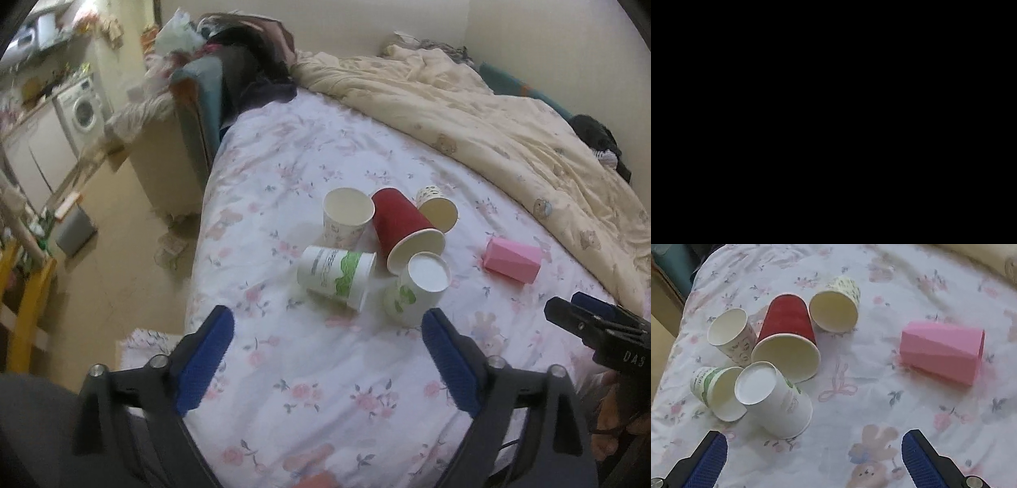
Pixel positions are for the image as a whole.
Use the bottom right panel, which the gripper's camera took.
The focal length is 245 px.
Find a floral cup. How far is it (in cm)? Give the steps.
Position in the image: (732, 337)
Edge pixels: (722, 353), (748, 319)
Size in pixels = √((748 - 722)² + (353 - 319)²) = 43 px
Physical size ≈ 6.0 cm
Depth = focal length × physical size / size in pixels = 245 × 6.0 / 43 = 34.2 cm
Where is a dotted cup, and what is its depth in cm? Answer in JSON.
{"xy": [837, 305], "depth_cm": 32.5}
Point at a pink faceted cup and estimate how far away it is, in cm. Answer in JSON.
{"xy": [943, 351], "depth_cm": 23.3}
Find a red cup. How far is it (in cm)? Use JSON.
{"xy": [788, 337], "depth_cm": 28.0}
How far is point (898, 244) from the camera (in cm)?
42.8
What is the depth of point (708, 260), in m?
0.642
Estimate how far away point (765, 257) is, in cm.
56.7
